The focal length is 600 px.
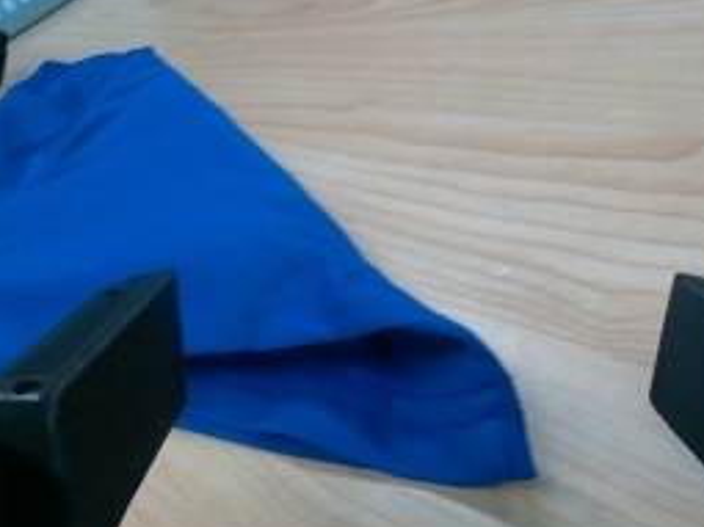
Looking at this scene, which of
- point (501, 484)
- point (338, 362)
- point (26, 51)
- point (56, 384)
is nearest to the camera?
point (56, 384)

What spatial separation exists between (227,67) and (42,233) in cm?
13.7

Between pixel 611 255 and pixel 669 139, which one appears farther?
pixel 669 139

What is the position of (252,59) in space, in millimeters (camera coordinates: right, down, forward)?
(-53, -109, 323)

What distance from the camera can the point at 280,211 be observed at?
0.203m

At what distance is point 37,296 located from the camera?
0.210 m

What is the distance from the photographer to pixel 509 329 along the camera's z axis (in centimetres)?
15.2

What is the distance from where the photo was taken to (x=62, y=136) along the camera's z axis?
0.996ft

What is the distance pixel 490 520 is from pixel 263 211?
0.124 metres

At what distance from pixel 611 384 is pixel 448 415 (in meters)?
0.037

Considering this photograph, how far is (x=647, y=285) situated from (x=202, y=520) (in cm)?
12.3

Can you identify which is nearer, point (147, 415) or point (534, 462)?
point (147, 415)

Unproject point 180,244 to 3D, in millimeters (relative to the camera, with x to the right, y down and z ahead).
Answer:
(-59, -7, 207)

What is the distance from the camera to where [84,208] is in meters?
0.248

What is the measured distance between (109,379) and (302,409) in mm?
81

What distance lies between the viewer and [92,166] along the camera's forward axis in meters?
0.275

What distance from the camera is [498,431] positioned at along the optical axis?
0.433 feet

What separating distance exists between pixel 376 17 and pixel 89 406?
284 millimetres

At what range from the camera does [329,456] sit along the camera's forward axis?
0.141 m

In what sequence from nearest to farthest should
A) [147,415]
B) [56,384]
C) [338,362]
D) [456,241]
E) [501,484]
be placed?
1. [56,384]
2. [147,415]
3. [501,484]
4. [338,362]
5. [456,241]

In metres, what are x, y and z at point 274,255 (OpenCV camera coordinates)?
(-0.024, -0.002, 0.186)

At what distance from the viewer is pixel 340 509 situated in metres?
0.132

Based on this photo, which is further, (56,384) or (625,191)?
(625,191)
